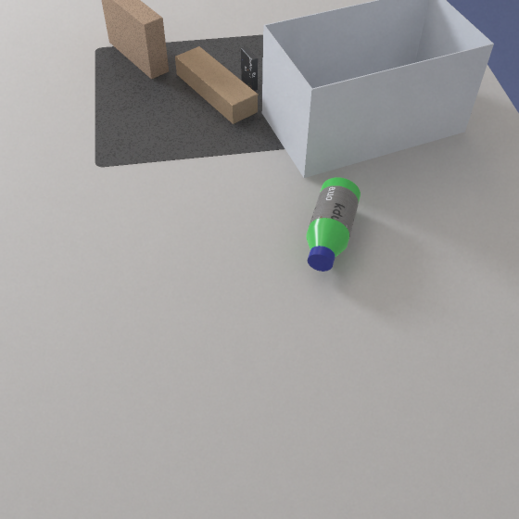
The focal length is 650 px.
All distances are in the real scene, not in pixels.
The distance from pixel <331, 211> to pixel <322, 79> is 27.7 cm.
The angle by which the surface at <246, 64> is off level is 90 deg.
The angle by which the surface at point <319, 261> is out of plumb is 0 deg.
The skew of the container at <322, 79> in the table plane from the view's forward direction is 67 deg.
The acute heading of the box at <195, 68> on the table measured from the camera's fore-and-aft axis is 38 deg.
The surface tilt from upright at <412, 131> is 0 deg.
